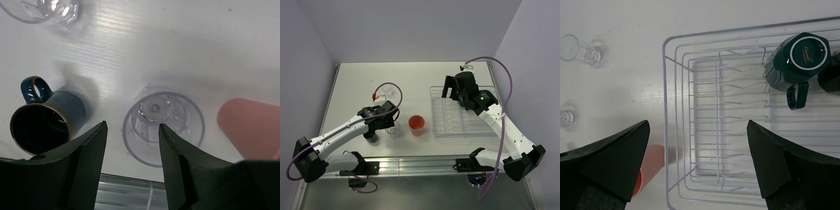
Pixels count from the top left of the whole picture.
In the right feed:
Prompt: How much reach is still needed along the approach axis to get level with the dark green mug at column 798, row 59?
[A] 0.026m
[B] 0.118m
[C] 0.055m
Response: B

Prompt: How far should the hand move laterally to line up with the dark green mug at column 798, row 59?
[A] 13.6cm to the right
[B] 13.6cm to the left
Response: A

